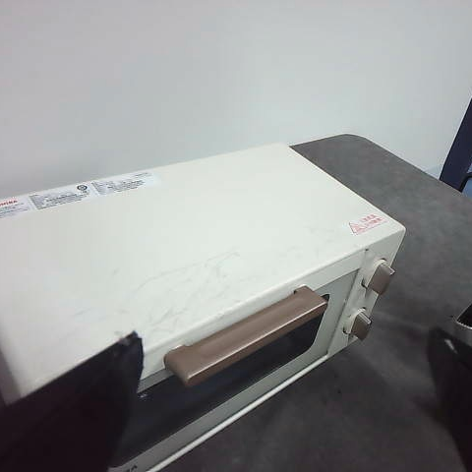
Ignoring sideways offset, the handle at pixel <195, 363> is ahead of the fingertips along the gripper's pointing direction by 145 millimeters.
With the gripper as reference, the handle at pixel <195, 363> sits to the left.
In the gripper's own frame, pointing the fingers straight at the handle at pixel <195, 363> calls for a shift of 62 millimeters left and 113 millimeters down.
